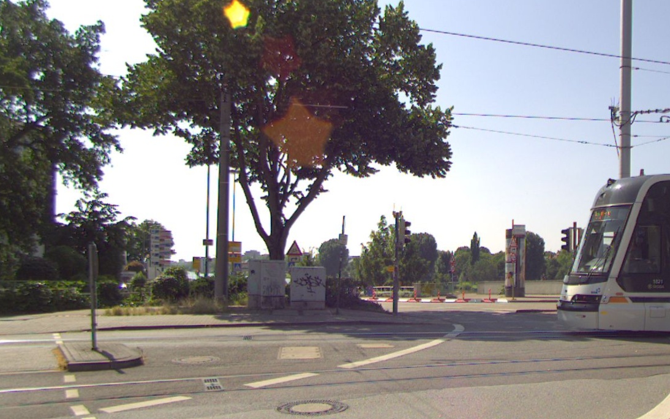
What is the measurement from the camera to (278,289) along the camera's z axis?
786 inches

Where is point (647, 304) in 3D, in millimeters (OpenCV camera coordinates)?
(6995, 2011, 12706)

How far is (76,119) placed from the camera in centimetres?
3715

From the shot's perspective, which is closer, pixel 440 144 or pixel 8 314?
pixel 8 314

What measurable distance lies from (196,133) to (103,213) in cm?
985

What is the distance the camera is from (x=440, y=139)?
2553cm

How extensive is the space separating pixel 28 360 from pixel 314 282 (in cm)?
1160

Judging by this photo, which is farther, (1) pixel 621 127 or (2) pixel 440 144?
(2) pixel 440 144

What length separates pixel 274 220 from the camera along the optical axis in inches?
1006

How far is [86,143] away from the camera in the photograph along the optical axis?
42474 mm

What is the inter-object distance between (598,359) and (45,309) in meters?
14.7

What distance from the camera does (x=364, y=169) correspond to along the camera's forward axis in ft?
101

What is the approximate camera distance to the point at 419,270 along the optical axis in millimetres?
58105

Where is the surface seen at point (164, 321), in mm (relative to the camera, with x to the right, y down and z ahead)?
(-4163, 2687, 15260)

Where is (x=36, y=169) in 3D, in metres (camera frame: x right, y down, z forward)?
(-20.16, -2.46, 44.04)

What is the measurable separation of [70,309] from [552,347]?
1337 centimetres

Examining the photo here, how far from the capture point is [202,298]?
19387 millimetres

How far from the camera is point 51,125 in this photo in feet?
121

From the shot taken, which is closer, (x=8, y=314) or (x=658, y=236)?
(x=658, y=236)

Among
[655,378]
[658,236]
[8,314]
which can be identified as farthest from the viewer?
[8,314]

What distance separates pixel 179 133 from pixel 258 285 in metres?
11.0

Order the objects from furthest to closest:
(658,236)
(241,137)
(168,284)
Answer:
(241,137), (168,284), (658,236)

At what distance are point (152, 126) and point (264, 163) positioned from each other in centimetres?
544
